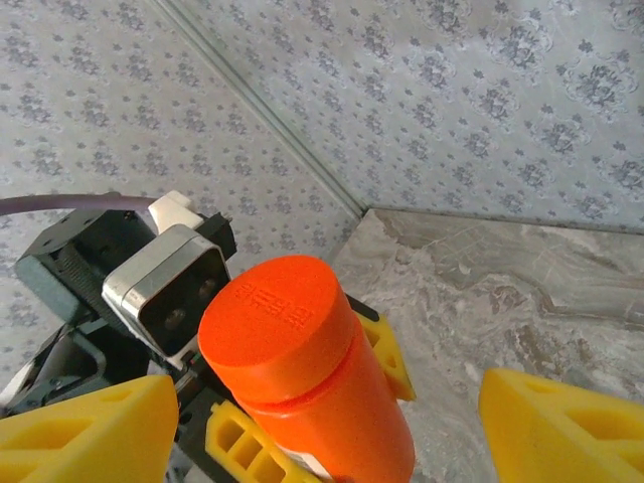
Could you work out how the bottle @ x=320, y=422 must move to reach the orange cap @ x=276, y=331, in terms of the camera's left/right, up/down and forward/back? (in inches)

left 0.5 / up 1.1 / back 0.3

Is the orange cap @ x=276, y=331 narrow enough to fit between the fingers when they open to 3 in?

yep

